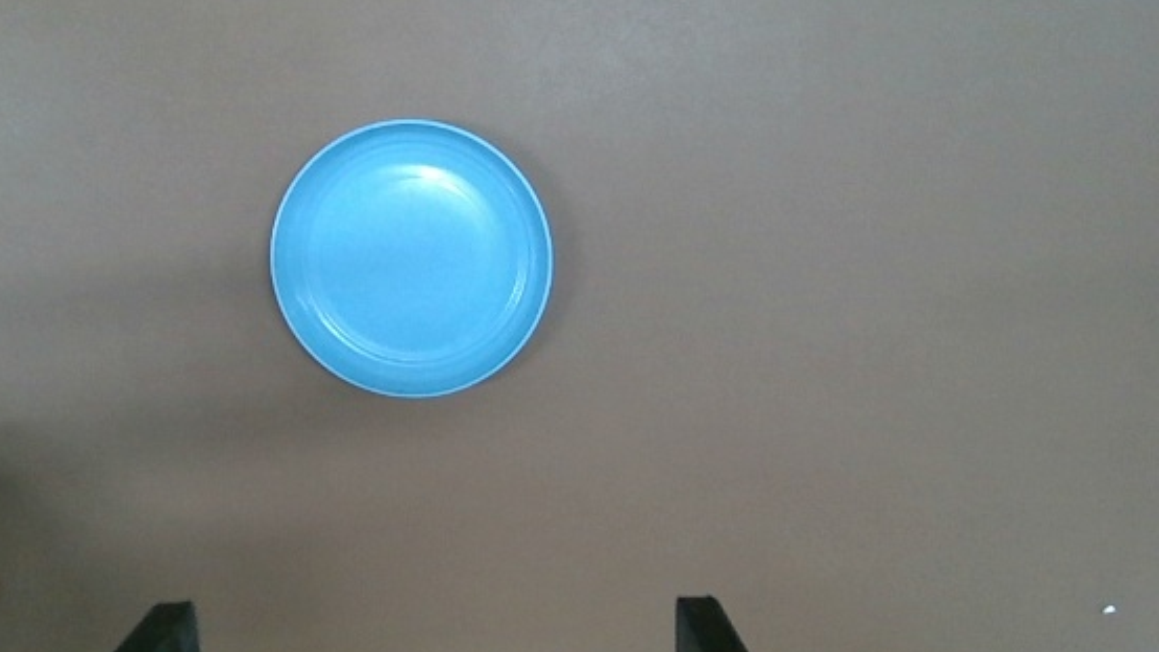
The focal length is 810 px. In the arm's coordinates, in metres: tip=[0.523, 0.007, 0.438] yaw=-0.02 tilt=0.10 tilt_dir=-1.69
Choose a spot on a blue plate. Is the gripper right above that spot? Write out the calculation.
Blue plate: at (411, 250)
Going straight down, the gripper lands at: (477, 267)
Offset right in the image ≈ -0.047 m
Offset up in the image ≈ 0.013 m
Image right, in the arm's axes = (cos(yaw), sin(yaw)) = (cos(-0.02), sin(-0.02)) = (1.000, -0.020)
Image up, in the arm's axes = (-sin(yaw), cos(yaw)) = (0.020, 1.000)
Move = offset right * image right + offset up * image up = -0.047 * (1.000, -0.020) + 0.013 * (0.020, 1.000) = (-0.047, 0.014) m
New position = tip + move = (0.523, 0.007) + (-0.047, 0.014) = (0.476, 0.021) m
Length of the move = sqrt((-0.047)^2 + 0.014^2) = 0.049 m
Lined up (within 0.02 m)? 0.049 >= 0.02, so no
